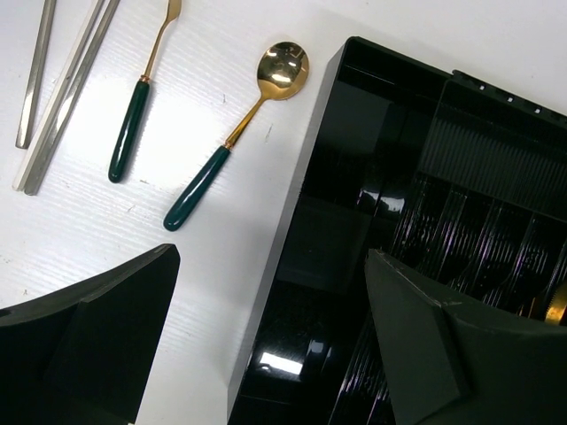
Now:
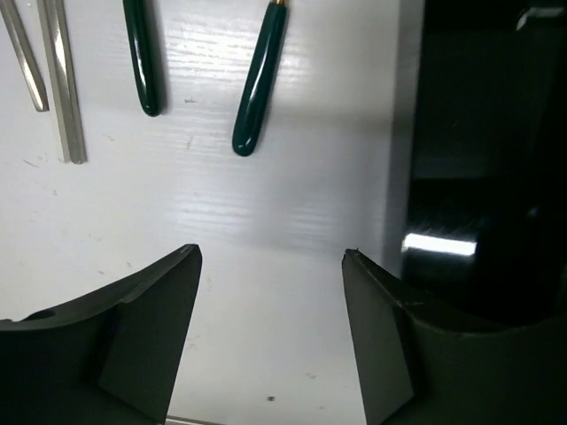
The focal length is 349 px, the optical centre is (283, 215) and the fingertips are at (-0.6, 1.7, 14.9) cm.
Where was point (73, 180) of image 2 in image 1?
[13, 205]
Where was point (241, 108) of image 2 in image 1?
[179, 199]
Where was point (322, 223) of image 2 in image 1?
[209, 296]
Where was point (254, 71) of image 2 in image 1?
[197, 180]
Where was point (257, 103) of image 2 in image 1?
[192, 199]
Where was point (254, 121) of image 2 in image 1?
[185, 211]
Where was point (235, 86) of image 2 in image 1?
[180, 183]
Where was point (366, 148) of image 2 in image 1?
[253, 249]
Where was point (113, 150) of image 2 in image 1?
[65, 194]
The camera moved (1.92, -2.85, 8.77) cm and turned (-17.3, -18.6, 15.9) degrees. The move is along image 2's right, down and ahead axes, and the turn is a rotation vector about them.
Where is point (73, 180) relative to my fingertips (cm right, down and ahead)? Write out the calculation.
In image 1: (13, 205)
Lens distortion: small
Without the rotation = (13, 205) rotated by (17.3, 18.6, -15.9) degrees = (150, 158)
Disparity in x = 150 - 73 = 77 px
Pixels from centre = 150 - 283 = -133 px
Depth = (focal length × move right - pixels from centre × move ahead) / disparity = (349 × 1.92 - (-133) × 8.77) / 77 = (670.08 - (-1166.41)) / 77 = 1836.49 / 77 = 23.9 cm
Right of the camera ≈ -14.6 cm
Down from the camera ≈ -2.5 cm
From the fingertips = (right, down, depth) - fingertips = (-14.6, -2.5, 23.9) - (-0.6, 1.7, 14.9) = (-14.0, -4.2, 9.0) cm
Would closing now pinch that exact spot? no
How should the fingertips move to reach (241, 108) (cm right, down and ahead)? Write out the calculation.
In image 1: (179, 199)
Lens distortion: small
Without the rotation = (179, 199) rotated by (17.3, 18.6, -15.9) degrees = (277, 107)
Disparity in x = 277 - 241 = 36 px
Pixels from centre = 277 - 283 = -6 px
Depth = (focal length × move right - pixels from centre × move ahead) / disparity = (349 × 1.92 - (-6) × 8.77) / 36 = (670.08 - (-52.62)) / 36 = 722.7 / 36 = 20.1 cm
Right of the camera = (x - centre x) × depth / focal length = (241 - 283) × 20.1 / 349 = -2.4 cm
Down from the camera = (y - centre y) × depth / focal length = (108 - 215) × 20.1 / 349 = -6.2 cm
From the fingertips = (right, down, depth) - fingertips = (-2.4, -6.2, 20.1) - (-0.6, 1.7, 14.9) = (-1.8, -7.9, 5.2) cm
Would closing now pinch that exact spot? no
